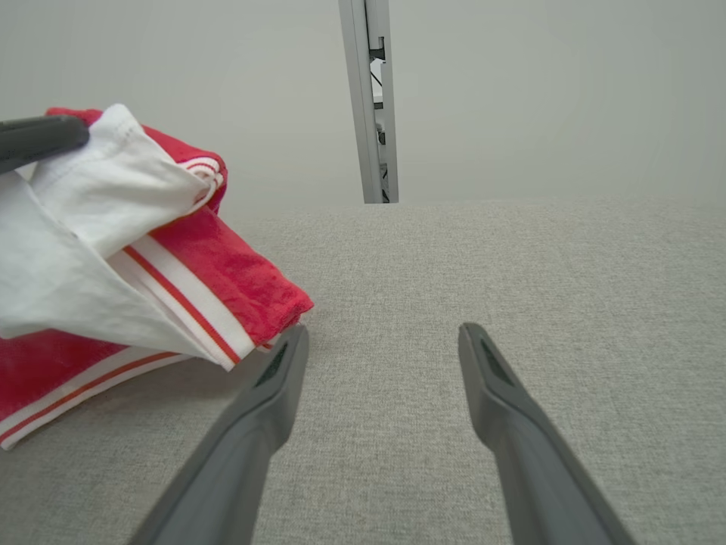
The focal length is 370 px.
As the crow flies, point (466,93) to the raised garment at (83,227) is 0.60m.
From the viewpoint of this photo, the raised garment at (83,227) is 0.14m away.
Between point (166,385) and point (541,123), the nearer to the camera turns out to be point (166,385).
Between point (717,215) and point (20,359), the one that comes first in depth is point (20,359).
Of the pair point (466,93) and point (340,199), the one farther out is point (340,199).
Point (32,463) appears at a camera distance of 0.17m.
